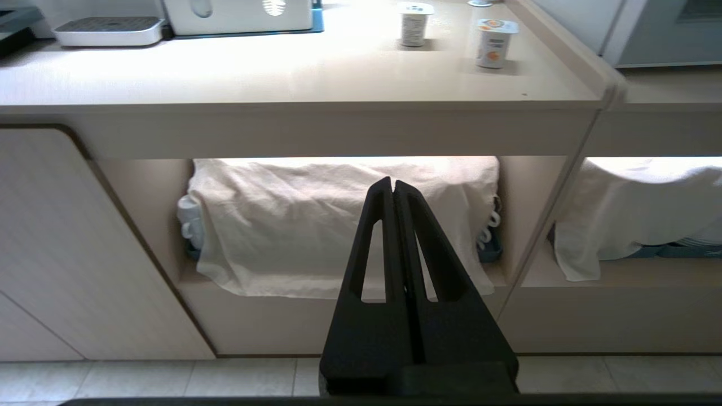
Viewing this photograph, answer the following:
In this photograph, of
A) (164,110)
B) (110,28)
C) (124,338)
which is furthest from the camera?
(124,338)

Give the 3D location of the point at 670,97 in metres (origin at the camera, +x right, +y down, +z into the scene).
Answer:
(0.466, -0.164, 0.548)

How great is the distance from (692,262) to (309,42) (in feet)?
3.584

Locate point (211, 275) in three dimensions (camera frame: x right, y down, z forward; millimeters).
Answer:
(-369, 170, 900)

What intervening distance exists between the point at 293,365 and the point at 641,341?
3.536ft

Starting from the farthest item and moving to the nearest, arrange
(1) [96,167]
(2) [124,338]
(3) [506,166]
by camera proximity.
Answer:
(2) [124,338] > (3) [506,166] > (1) [96,167]

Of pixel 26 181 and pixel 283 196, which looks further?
pixel 283 196

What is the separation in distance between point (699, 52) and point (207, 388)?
4.581 ft

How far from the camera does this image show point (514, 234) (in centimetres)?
84.9

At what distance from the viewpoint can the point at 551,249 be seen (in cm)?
96.8

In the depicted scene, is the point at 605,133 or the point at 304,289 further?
the point at 304,289

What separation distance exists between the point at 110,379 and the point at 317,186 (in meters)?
0.936

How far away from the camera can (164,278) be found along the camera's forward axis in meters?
0.840

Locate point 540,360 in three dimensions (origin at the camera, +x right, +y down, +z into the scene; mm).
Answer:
(571, 494, 1162)

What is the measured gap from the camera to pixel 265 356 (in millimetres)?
1166

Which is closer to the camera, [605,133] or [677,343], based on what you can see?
[605,133]

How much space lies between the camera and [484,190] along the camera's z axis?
84.8 centimetres

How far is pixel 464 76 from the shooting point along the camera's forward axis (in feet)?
1.957

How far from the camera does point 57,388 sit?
1.121m

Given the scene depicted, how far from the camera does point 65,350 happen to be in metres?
1.099

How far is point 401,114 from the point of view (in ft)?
1.800

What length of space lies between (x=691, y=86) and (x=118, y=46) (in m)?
1.004

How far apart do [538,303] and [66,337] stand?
4.332 feet
